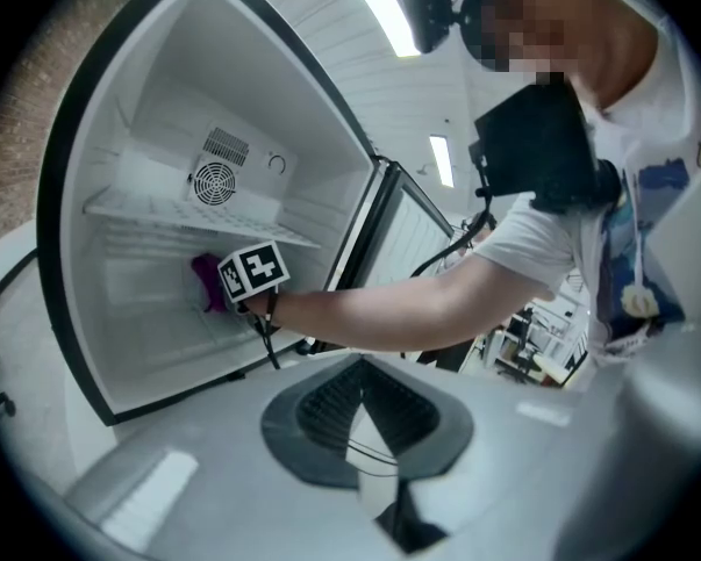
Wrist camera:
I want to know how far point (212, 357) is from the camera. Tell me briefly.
Maybe 216 mm.

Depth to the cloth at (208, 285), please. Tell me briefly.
About 296 mm.

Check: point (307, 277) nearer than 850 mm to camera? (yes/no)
yes

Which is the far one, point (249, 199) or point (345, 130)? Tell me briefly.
Point (249, 199) is deeper.

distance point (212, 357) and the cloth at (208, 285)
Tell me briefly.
Close to 151 mm.

